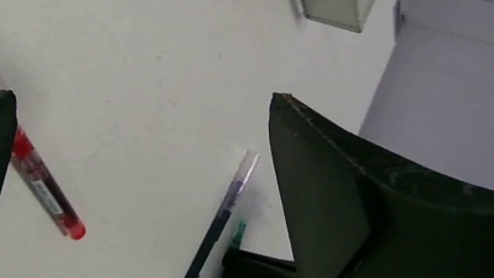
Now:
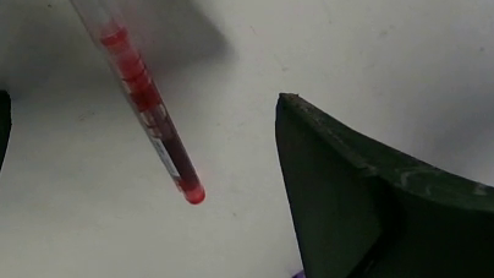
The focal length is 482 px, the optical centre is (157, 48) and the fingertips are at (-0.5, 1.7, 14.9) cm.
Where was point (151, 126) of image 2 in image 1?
[30, 171]
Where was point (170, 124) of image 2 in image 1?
[44, 165]
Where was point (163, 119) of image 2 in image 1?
[38, 162]
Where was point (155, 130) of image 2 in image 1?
[34, 173]
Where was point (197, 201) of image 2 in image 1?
[79, 236]
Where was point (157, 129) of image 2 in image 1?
[36, 172]
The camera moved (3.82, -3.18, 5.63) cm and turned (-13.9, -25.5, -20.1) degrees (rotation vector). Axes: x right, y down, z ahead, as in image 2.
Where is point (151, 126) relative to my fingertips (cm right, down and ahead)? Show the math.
Same point in image 1: (30, 171)
Lens distortion: small
Corrected for the turn = (30, 171) rotated by (13.9, 25.5, 20.1) degrees = (233, 39)
Disparity in y = 39 - 126 = -87 px
Pixels from centre = 39 - 48 = -9 px
Depth = (focal length * move down - pixels from centre * move ahead) / disparity = (482 * (-3.18) - (-9) * 5.63) / (-87) = (-1532.76 - (-50.67)) / (-87) = -1482.09 / (-87) = 17.0 cm
Right of the camera = (x - centre x) * depth / focal length = (151 - 157) * 17.0 / 482 = -0.2 cm
Down from the camera = (y - centre y) * depth / focal length = (126 - 48) * 17.0 / 482 = 2.8 cm
From the fingertips = (right, down, depth) - fingertips = (-0.2, 2.8, 17.0) - (-0.5, 1.7, 14.9) = (0.3, 1.1, 2.1) cm
Between the fingers? no
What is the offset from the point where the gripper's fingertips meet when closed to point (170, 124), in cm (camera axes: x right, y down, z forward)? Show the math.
Same point in image 1: (44, 165)
Lens distortion: small
Corrected for the turn = (44, 165) rotated by (13.9, 25.5, 20.1) degrees = (247, 39)
Disparity in y = 39 - 124 = -85 px
Pixels from centre = 39 - 48 = -9 px
Depth = (focal length * move down - pixels from centre * move ahead) / disparity = (482 * (-3.18) - (-9) * 5.63) / (-85) = (-1532.76 - (-50.67)) / (-85) = -1482.09 / (-85) = 17.4 cm
Right of the camera = (x - centre x) * depth / focal length = (170 - 157) * 17.4 / 482 = 0.5 cm
Down from the camera = (y - centre y) * depth / focal length = (124 - 48) * 17.4 / 482 = 2.7 cm
From the fingertips = (right, down, depth) - fingertips = (0.5, 2.7, 17.4) - (-0.5, 1.7, 14.9) = (1.0, 1.0, 2.5) cm
Between the fingers? no
